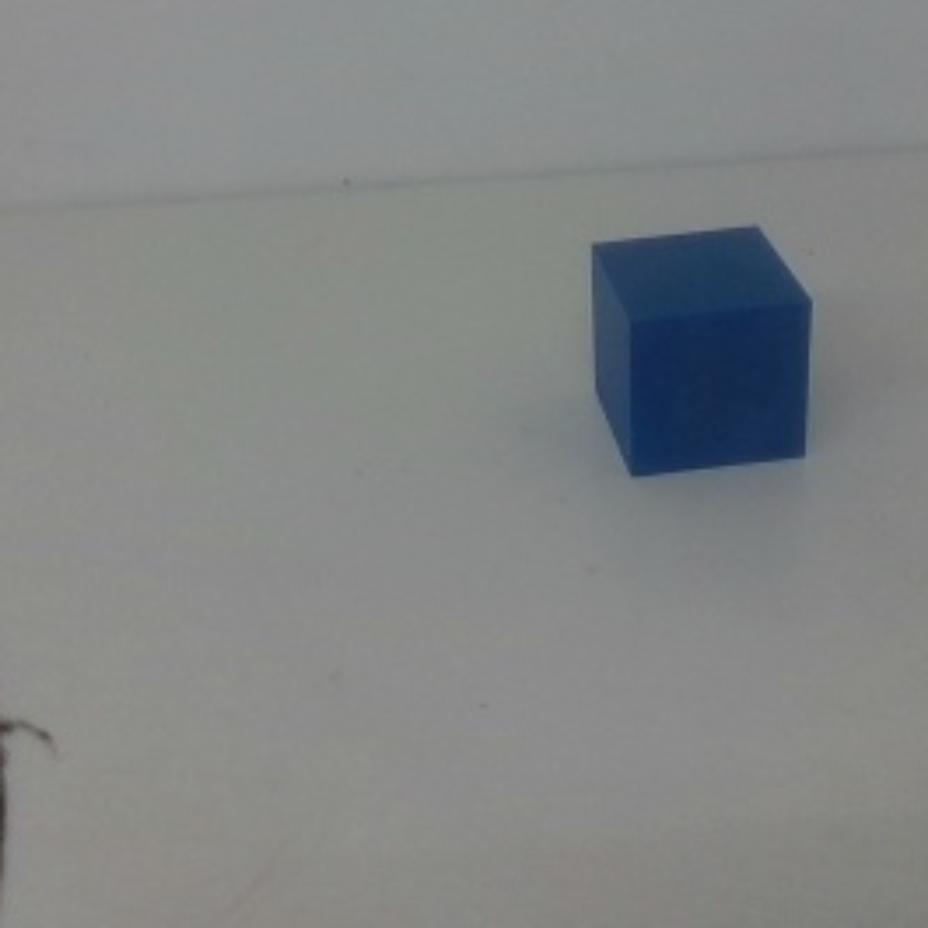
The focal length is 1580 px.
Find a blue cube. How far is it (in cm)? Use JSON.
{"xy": [705, 351], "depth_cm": 42.5}
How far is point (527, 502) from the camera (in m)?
0.44
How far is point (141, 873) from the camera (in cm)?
33.3
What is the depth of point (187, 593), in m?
0.42
